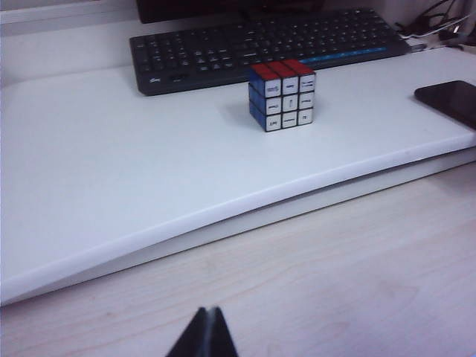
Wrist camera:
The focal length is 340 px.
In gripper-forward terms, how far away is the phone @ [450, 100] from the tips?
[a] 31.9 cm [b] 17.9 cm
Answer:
a
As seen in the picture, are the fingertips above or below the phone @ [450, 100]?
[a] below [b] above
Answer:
a
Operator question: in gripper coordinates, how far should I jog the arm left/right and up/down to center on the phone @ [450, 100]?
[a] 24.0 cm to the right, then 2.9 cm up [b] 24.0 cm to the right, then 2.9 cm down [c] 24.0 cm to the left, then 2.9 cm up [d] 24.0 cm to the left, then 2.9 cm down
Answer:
b
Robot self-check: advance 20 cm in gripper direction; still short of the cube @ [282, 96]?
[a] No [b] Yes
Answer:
b
